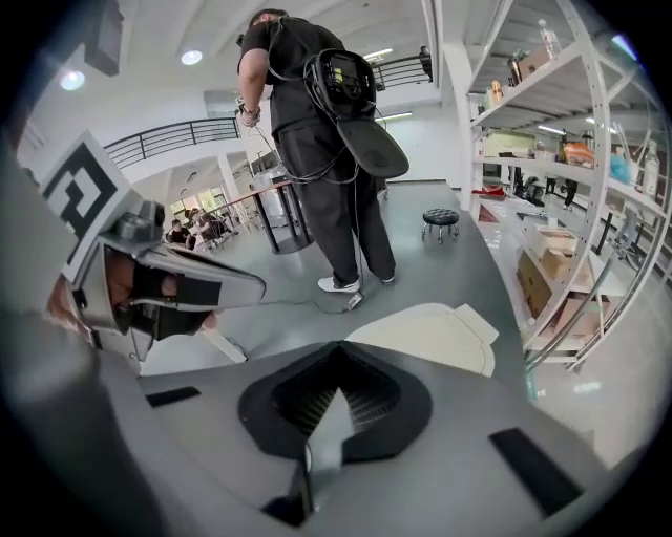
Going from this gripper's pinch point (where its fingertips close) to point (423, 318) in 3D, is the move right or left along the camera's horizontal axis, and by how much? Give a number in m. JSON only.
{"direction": "right", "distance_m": 0.190}

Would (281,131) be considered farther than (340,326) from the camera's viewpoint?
No

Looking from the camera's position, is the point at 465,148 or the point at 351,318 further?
the point at 465,148

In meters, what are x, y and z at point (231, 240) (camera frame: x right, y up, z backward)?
(-2.283, 0.508, -3.040)

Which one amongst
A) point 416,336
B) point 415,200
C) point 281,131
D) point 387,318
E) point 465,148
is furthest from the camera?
point 415,200

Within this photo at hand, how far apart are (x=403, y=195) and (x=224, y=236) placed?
425.3 centimetres

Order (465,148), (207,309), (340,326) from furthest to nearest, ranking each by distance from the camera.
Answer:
(465,148) > (340,326) > (207,309)

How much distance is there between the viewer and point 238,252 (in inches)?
87.58

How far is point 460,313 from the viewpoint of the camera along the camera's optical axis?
0.287m

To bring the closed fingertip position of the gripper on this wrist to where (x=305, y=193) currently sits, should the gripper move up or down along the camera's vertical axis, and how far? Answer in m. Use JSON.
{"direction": "up", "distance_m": 0.370}

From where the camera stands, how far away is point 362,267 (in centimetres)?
121.5

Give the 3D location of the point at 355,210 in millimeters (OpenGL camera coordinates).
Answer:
(91, 277, -786)

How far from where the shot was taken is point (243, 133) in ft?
11.667

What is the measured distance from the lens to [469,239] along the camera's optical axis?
1209 mm

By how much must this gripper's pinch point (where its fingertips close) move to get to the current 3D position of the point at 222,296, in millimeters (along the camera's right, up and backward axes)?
(-91, 26, -10)

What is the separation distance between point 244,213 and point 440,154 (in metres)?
6.311

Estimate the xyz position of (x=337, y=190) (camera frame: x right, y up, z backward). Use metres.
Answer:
(0.000, 0.323, -0.657)

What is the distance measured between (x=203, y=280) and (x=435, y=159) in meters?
5.602

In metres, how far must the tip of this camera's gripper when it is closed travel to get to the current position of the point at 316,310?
0.860

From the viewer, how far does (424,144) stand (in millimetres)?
3612

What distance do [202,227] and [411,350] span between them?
429.0 cm

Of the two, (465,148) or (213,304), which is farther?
(465,148)

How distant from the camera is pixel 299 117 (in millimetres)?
487

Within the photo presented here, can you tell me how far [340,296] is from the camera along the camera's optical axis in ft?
3.259

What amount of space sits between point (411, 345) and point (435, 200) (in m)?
2.909

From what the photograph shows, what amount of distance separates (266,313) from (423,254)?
1.253m

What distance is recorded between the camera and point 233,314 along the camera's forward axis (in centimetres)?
103.5
